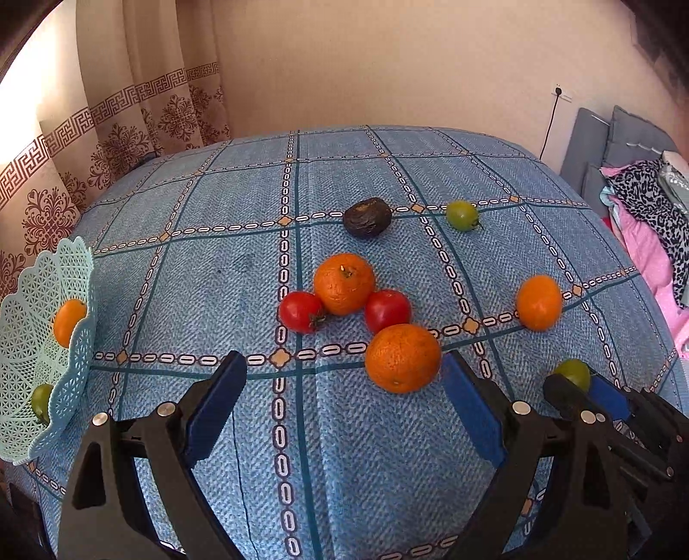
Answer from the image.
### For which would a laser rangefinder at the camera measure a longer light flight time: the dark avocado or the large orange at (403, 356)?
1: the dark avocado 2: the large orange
1

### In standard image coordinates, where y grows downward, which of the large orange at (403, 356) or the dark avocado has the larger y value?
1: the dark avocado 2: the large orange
2

